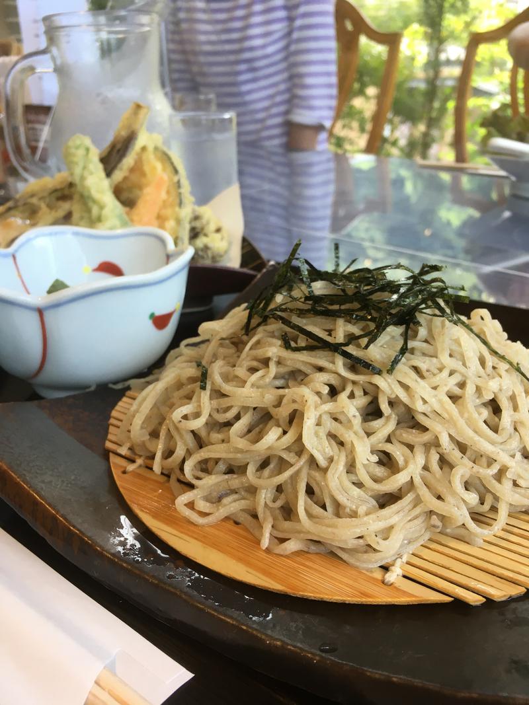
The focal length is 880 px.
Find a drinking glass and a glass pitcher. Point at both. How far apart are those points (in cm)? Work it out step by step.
Drinking glass: pixel (206, 150), depth: about 83.7 cm
Glass pitcher: pixel (88, 82), depth: about 78.2 cm
Gap across the image: about 11.2 cm
Depth gap = 83.7 - 78.2 = 5.5 cm
Straight-line distance = sqrt(gap across the image^2 + depth gap^2) = sqrt(11.2^2 + 5.5^2) = 12.5 cm
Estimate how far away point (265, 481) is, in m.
0.510
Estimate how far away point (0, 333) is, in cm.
57.2
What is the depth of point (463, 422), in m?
0.516
